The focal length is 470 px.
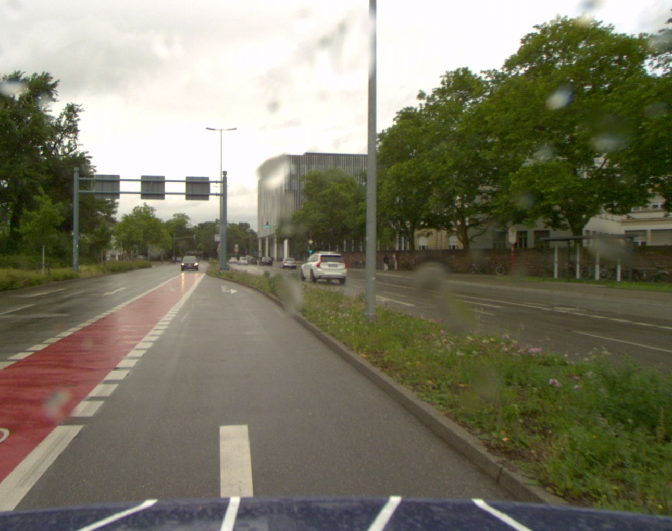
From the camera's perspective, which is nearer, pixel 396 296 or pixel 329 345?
pixel 329 345

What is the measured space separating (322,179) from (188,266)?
3621 cm

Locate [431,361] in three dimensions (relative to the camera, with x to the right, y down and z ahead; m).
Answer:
(1.15, 1.26, 6.66)

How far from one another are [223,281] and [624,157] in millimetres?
22573

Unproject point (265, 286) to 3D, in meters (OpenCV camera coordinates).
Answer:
(-3.13, 0.89, 19.79)

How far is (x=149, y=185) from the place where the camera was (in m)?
32.6

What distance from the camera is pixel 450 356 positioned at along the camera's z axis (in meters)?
6.45

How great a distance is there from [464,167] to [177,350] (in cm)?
3368

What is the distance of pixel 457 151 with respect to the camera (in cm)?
3746

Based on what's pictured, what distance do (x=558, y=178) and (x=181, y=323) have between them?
26.8 m

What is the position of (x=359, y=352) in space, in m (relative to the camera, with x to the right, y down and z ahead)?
(0.26, 1.32, 7.52)

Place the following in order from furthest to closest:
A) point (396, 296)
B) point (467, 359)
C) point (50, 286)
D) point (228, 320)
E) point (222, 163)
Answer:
point (222, 163)
point (50, 286)
point (396, 296)
point (228, 320)
point (467, 359)

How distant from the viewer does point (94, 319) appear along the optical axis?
11.8 meters

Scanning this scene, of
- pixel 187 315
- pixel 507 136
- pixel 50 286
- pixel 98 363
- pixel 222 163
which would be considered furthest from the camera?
pixel 222 163

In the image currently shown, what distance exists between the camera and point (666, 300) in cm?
2000

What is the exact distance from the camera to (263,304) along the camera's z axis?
15884 mm

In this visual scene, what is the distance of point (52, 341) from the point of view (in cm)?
880

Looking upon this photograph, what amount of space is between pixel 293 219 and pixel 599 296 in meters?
57.1

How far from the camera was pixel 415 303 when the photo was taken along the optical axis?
17.4 metres

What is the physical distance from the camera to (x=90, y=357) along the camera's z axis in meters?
7.38

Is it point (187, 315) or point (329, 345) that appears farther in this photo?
point (187, 315)

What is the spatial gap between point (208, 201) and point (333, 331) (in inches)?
1073
